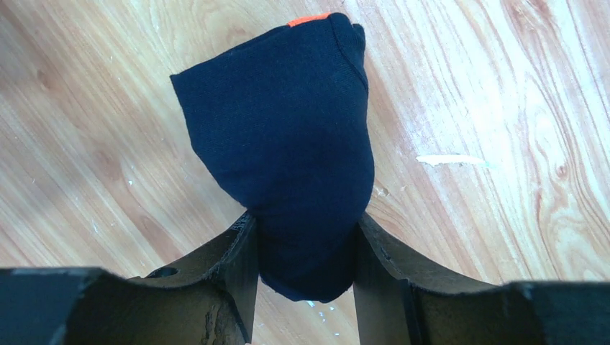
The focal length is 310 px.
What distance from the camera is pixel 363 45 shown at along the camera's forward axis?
0.342 ft

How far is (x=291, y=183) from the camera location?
109 millimetres

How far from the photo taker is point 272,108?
0.329ft

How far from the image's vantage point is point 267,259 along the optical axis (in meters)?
0.12

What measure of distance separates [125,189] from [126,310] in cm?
14.6

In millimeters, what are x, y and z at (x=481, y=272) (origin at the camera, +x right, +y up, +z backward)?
(85, -48, -153)

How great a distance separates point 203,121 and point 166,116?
0.183 feet

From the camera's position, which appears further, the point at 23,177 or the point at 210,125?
the point at 23,177

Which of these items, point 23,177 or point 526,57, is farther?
point 23,177

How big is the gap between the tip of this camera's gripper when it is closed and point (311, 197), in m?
0.04

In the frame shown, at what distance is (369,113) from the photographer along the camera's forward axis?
0.449ft

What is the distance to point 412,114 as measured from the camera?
0.442 feet

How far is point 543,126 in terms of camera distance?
0.13 m

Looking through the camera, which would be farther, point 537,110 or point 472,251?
point 472,251

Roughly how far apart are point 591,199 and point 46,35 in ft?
0.85

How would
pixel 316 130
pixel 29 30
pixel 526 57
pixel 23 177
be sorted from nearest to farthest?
pixel 316 130
pixel 526 57
pixel 29 30
pixel 23 177

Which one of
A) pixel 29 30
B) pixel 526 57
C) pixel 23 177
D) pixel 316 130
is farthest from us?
pixel 23 177

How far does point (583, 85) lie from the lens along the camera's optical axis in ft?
0.40

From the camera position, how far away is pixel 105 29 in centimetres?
14.1

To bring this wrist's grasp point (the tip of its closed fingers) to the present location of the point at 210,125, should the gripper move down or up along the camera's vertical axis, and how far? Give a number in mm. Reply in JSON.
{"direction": "up", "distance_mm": 35}

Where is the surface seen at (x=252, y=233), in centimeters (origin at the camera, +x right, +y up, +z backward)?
(-2.1, -2.1, -11.2)

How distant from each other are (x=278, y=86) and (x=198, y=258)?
5.6 cm

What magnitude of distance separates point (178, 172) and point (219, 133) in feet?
0.21

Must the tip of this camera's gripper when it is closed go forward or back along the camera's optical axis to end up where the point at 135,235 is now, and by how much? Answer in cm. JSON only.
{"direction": "forward", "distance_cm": 2.5}

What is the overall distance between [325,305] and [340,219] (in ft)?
0.27

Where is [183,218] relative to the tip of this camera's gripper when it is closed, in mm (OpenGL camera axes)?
(-67, -6, -17)

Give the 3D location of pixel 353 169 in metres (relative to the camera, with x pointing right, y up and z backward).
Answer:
(0.015, 0.002, -0.109)
